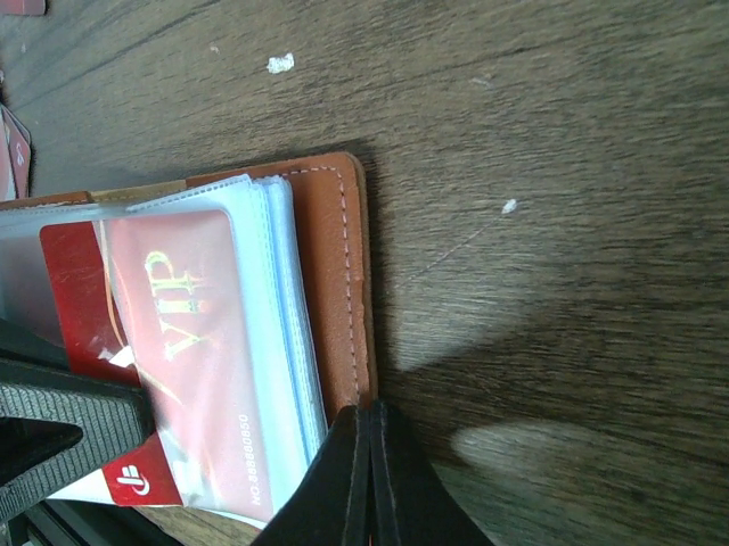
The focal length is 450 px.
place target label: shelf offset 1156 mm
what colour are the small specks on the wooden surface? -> White
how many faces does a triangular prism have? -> Five faces
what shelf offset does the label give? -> 1156 mm
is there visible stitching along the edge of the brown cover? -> Yes, there is
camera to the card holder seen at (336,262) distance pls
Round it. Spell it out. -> Nine centimetres
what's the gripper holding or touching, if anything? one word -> Cardholder
